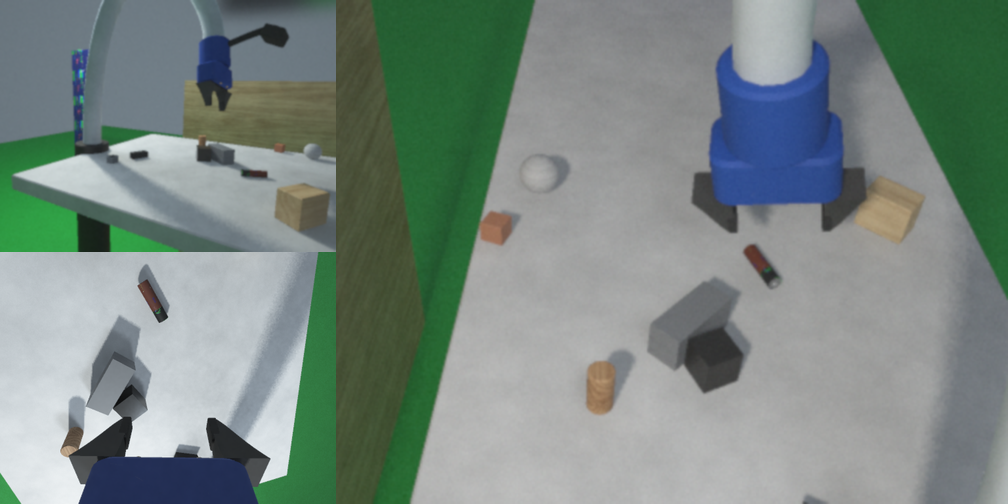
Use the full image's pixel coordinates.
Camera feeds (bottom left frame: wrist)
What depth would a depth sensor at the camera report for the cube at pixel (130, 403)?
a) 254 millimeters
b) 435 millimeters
a
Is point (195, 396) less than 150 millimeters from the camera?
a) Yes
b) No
b
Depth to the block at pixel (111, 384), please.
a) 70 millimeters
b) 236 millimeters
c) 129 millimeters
b
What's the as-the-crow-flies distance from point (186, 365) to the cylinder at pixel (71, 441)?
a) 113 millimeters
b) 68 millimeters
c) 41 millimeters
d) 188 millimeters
d
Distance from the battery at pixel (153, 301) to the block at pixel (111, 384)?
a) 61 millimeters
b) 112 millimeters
b
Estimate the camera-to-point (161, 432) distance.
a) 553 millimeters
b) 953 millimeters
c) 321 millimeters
c
